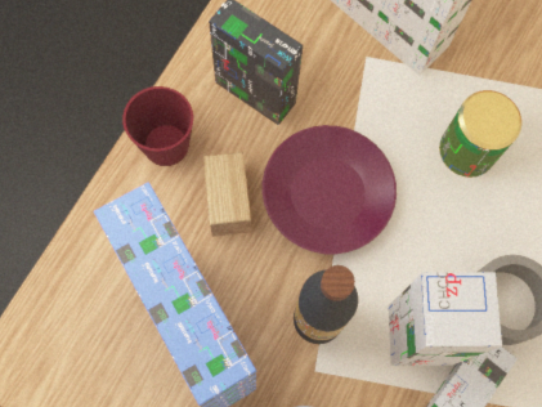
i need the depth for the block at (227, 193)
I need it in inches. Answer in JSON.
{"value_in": 35.9}
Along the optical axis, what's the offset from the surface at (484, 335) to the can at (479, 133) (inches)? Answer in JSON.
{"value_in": 6.1}
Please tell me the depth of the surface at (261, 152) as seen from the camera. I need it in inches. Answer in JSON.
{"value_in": 38.9}
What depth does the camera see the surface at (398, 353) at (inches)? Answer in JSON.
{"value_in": 34.1}
